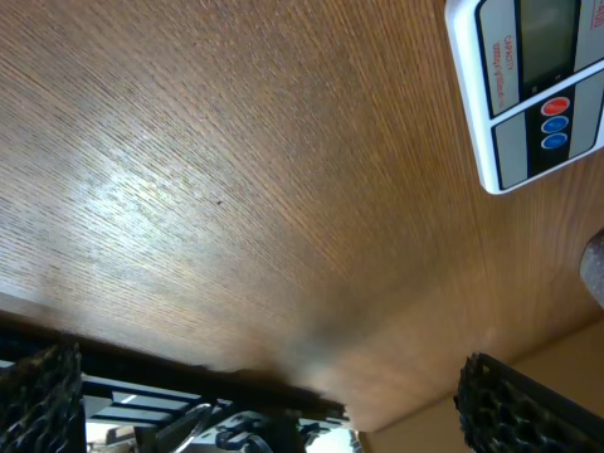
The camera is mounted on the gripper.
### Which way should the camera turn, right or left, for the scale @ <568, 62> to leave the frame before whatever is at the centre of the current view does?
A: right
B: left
B

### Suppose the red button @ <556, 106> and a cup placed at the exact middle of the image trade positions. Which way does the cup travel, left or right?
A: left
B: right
B

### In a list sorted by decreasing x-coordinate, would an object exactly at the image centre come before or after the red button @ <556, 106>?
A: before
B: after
B

